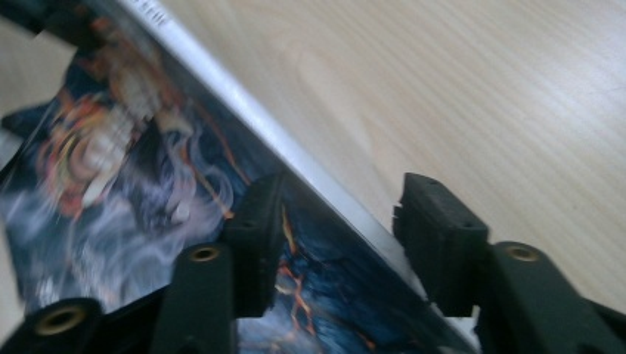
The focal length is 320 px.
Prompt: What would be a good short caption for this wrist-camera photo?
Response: Gripper reaching over a colourfully illustrated item

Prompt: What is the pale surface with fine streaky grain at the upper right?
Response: A light wood-grain surface, like a tabletop

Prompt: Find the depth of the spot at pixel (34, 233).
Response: Approx. 6.7 inches

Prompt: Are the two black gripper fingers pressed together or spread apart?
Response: Spread apart

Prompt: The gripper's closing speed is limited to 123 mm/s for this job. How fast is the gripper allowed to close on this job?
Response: The gripper may close at up to 123 mm/s.

